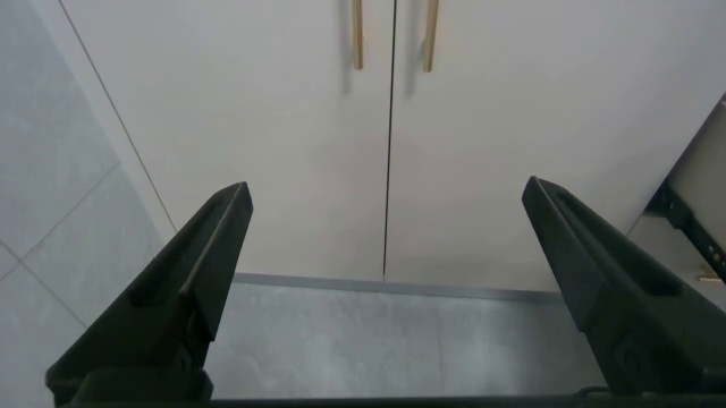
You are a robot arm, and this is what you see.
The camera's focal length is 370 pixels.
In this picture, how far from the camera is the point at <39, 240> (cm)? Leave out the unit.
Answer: 43.8
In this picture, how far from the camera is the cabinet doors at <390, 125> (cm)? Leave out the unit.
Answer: 47.1
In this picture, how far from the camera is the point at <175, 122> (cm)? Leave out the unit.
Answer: 49.5
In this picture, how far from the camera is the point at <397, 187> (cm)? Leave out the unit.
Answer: 53.9
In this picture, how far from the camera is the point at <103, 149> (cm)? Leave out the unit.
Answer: 51.5
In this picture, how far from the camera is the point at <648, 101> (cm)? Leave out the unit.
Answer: 41.6
